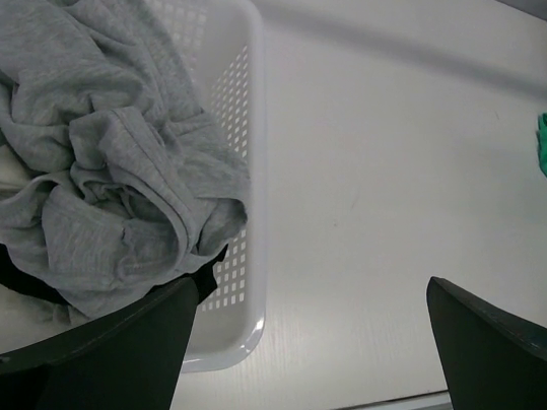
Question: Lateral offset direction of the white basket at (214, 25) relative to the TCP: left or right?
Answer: Confirmed: left.

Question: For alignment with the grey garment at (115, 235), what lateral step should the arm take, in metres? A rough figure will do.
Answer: About 0.13 m to the left, I think.

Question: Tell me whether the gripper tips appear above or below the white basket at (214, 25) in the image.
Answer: In the image, the gripper tips are below the white basket at (214, 25).

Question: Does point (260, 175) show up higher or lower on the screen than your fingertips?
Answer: Point (260, 175) is higher in the image.

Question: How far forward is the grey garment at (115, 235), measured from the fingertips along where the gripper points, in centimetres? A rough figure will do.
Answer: 8 cm along the approach axis.

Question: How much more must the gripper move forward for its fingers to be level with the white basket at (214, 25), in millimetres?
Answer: Approx. 332 mm.

